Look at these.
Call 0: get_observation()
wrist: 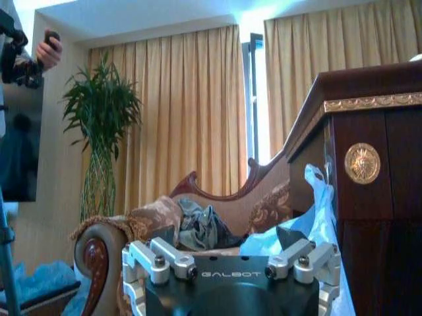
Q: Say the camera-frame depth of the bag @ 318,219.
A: Maybe 0.3 m.
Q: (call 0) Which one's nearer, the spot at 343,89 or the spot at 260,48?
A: The spot at 343,89 is in front.
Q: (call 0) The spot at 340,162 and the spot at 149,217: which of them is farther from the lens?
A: That would be the spot at 149,217.
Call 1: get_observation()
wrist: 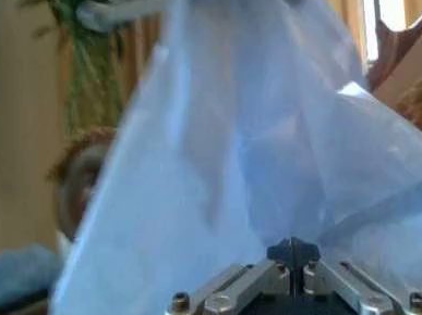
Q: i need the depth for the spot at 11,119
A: 2.4 m, roughly.
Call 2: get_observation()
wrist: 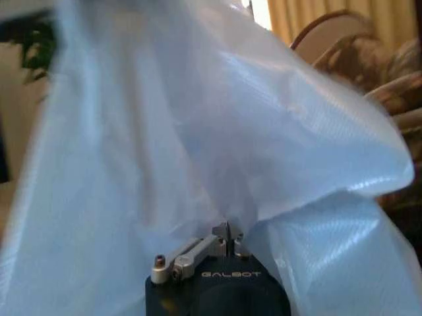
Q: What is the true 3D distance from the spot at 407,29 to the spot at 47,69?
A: Just about 3.3 m.
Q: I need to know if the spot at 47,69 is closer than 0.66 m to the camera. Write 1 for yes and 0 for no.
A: 0
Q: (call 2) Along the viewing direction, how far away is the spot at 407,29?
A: I'd say 2.1 m.
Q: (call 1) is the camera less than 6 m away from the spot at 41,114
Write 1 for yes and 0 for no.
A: 1
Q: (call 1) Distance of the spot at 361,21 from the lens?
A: Depth: 2.1 m.
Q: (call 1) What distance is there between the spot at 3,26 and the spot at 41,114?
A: Looks like 0.5 m.
